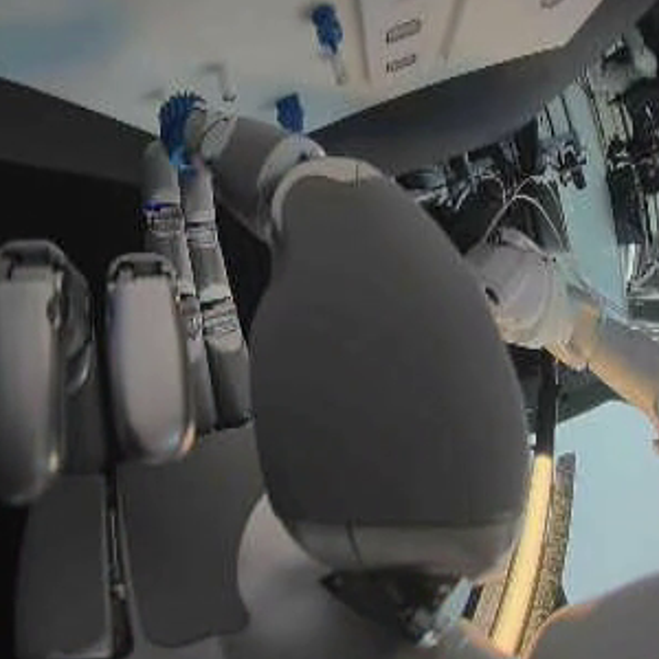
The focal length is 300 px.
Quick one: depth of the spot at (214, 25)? 4.1 in
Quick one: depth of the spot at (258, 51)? 5.4 in
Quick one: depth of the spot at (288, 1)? 4.2 in
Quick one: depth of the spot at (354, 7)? 4.9 in
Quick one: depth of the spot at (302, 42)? 5.6 in
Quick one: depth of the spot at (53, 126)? 4.4 in
